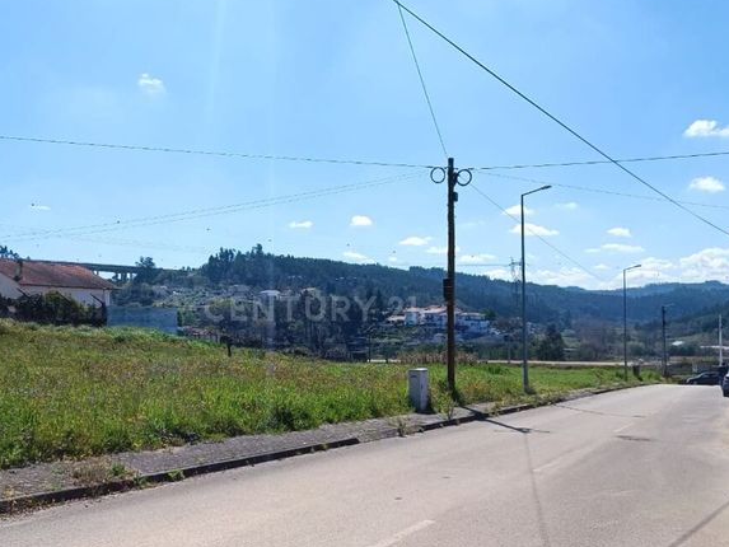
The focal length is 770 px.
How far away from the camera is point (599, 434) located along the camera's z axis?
17.5m

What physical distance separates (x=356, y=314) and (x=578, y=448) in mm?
54764

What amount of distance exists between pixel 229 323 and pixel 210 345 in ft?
62.6

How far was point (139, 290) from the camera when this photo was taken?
238 feet

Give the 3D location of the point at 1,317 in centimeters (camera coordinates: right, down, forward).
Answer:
(-1823, 222, 3761)

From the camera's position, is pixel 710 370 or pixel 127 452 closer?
pixel 127 452

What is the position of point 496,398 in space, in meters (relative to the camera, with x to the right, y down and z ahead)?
(4.24, 4.10, 25.29)

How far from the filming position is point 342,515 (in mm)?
7704

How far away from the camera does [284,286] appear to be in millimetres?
71543

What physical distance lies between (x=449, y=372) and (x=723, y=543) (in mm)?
16226

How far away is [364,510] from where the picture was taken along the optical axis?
8.00m

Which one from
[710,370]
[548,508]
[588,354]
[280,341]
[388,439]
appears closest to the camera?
[548,508]

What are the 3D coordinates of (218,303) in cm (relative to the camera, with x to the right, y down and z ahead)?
(-1284, 266, 6650)

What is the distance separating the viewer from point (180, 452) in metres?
11.2

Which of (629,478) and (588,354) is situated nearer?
(629,478)

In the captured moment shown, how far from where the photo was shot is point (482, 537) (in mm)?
6980

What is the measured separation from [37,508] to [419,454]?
6.74 m

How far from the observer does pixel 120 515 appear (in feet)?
24.4

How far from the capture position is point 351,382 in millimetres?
22825

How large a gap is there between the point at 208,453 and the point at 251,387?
6.31m

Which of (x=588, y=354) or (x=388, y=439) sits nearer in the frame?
(x=388, y=439)

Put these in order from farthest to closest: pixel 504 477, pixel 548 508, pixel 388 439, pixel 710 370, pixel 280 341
pixel 710 370, pixel 280 341, pixel 388 439, pixel 504 477, pixel 548 508

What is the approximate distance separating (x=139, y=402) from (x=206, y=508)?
232 inches
